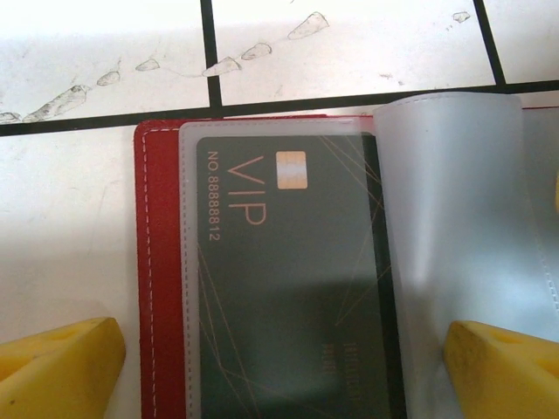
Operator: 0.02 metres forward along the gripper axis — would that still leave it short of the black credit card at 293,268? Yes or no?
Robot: No
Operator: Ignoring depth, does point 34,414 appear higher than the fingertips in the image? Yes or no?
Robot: No
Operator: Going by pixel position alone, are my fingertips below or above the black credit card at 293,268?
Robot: Below
